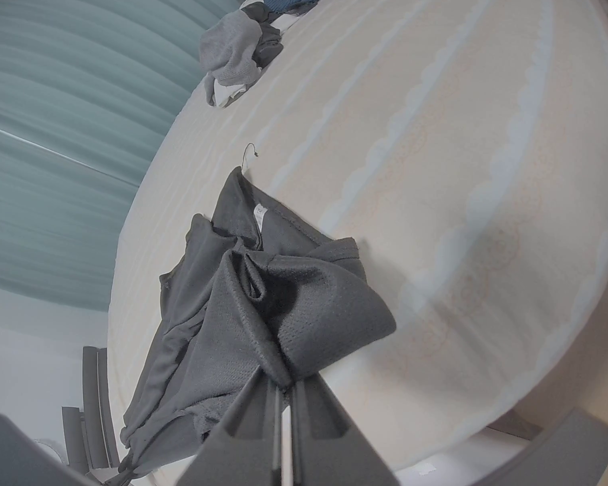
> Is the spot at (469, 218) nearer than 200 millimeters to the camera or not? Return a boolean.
true
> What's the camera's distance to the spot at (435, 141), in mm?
113 millimeters
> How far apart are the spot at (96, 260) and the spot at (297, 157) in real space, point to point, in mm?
2298 millimeters
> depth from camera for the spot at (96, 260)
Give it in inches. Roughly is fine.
54 inches
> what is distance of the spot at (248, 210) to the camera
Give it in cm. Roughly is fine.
18 centimeters
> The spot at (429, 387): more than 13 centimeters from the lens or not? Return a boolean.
false
